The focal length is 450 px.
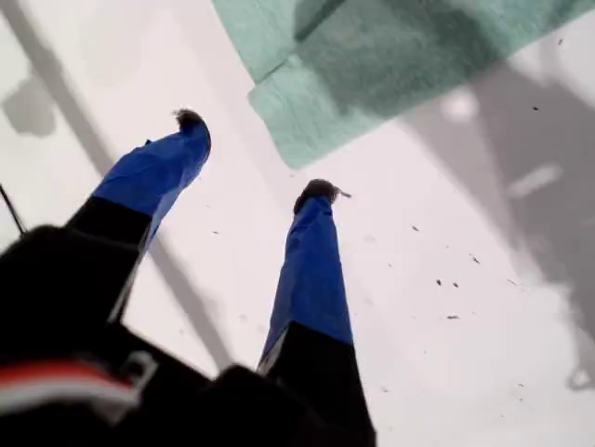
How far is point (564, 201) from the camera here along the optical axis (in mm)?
203

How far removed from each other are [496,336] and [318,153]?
146 millimetres

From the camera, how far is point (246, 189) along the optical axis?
28.9 centimetres

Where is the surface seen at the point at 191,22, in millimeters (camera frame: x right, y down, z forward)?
(-55, -106, 242)

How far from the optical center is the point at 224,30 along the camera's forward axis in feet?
0.768

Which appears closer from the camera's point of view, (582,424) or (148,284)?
(582,424)

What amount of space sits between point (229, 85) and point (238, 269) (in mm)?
140

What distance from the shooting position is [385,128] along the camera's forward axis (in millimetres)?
223

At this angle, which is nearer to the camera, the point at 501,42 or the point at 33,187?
the point at 501,42

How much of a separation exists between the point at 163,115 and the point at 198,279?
5.49 inches

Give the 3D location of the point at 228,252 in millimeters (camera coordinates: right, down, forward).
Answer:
(-49, 21, 332)

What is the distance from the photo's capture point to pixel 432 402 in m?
0.319

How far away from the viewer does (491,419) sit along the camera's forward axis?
11.85 inches

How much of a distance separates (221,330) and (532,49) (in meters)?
0.310

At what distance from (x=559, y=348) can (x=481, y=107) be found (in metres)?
0.142

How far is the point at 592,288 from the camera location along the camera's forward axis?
0.721 ft

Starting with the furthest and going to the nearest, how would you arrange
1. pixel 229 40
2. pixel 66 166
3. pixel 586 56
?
pixel 66 166
pixel 229 40
pixel 586 56

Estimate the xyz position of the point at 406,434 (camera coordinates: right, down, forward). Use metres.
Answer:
(0.086, 0.162, 0.353)

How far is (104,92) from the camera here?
0.989 ft

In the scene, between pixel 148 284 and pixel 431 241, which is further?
pixel 148 284

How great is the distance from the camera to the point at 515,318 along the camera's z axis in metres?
0.249

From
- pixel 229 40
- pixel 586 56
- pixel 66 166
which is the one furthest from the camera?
pixel 66 166

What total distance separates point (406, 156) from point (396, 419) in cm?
22.1
